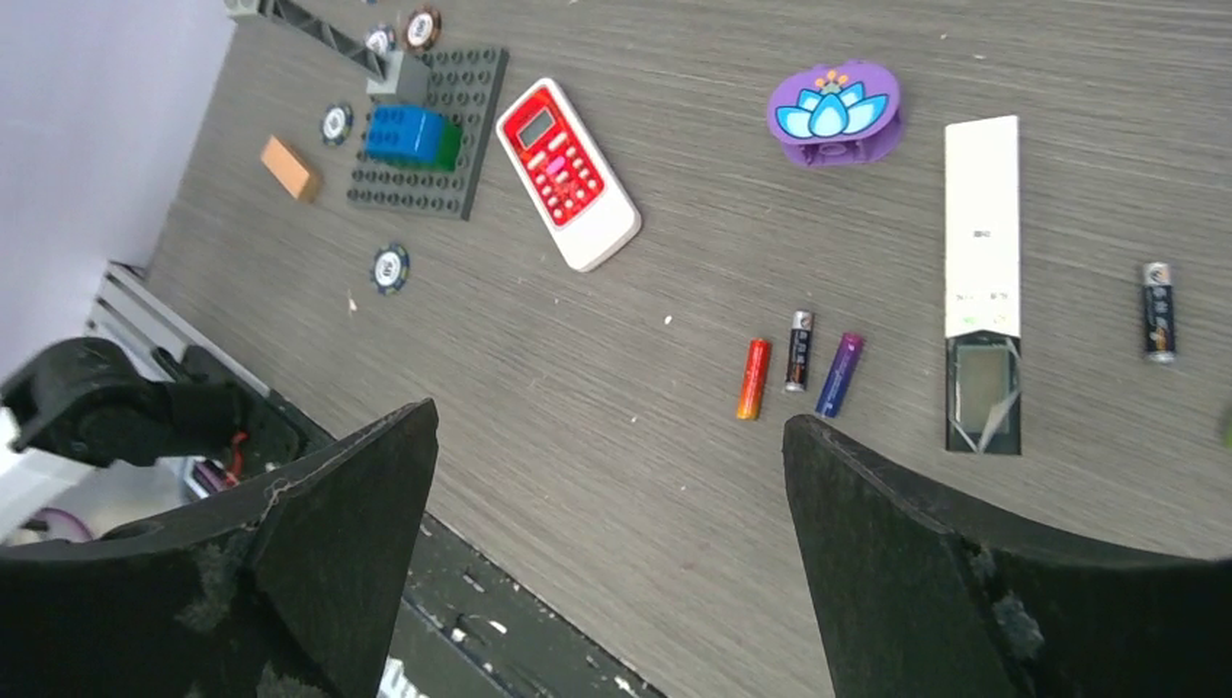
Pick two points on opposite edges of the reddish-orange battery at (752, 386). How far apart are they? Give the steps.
Physical size: about 4.3 cm
Edges: (746, 419), (762, 339)
Apparent size = sqrt((762 - 746)^2 + (419 - 339)^2) = 82 px
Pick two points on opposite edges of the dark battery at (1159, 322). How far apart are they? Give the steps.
Physical size: about 4.2 cm
Edges: (1157, 262), (1161, 362)
Apparent size = sqrt((1161 - 1157)^2 + (362 - 262)^2) = 100 px
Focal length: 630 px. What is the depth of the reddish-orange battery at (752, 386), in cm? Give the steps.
Distance = focal length * physical size / apparent size = 630 * 4.3 / 82 = 33.0 cm
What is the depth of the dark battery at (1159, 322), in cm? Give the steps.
Distance = focal length * physical size / apparent size = 630 * 4.2 / 100 = 26.5 cm
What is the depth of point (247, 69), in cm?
62.0
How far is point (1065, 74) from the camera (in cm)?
29.1
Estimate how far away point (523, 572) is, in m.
0.400
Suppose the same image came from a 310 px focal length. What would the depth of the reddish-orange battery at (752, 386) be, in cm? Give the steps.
Distance = focal length * physical size / apparent size = 310 * 4.3 / 82 = 16.3 cm
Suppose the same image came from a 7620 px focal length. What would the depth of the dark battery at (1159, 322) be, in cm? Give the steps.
Distance = focal length * physical size / apparent size = 7620 * 4.2 / 100 = 320.0 cm
